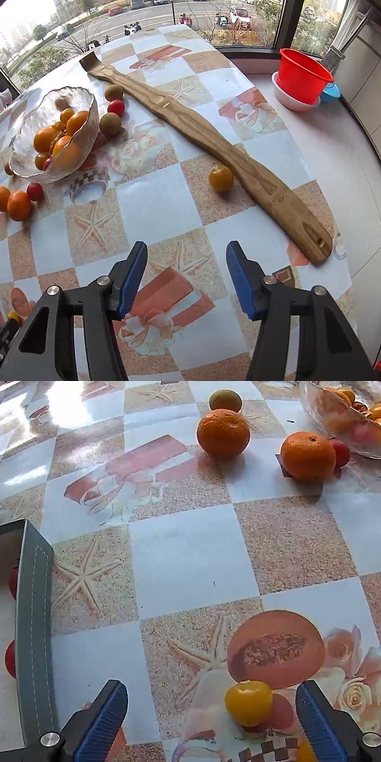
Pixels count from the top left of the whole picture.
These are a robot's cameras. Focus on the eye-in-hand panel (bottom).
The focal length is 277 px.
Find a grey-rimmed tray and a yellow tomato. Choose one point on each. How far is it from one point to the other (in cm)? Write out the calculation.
Grey-rimmed tray: pixel (34, 618), depth ≈ 12.1 cm
Yellow tomato: pixel (247, 702), depth ≈ 11.7 cm
Difference across the image ≈ 11.3 cm
Depth difference = 12.1 − 11.7 = 0.4 cm
Distance = √(difference across the image² + depth difference²) = √(11.3² + 0.4²) = 11.3 cm
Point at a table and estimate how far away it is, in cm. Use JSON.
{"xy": [189, 555], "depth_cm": 15.5}
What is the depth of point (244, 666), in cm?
13.8
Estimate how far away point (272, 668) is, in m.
0.138
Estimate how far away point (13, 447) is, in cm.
19.1
